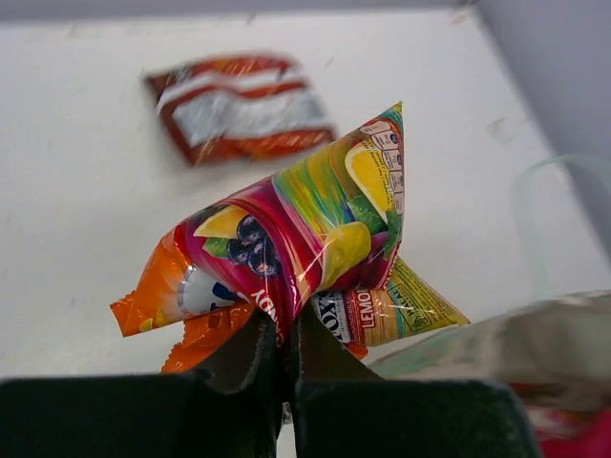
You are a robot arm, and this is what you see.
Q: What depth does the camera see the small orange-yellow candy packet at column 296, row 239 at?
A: about 12.2 centimetres
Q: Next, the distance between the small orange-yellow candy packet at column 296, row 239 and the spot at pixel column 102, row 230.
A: about 35.0 centimetres
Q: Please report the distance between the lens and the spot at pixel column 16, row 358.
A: about 33.9 centimetres
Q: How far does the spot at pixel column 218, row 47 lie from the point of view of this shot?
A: about 50.9 centimetres
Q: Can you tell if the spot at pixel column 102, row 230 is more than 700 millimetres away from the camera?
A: no
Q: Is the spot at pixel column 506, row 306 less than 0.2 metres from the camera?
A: no
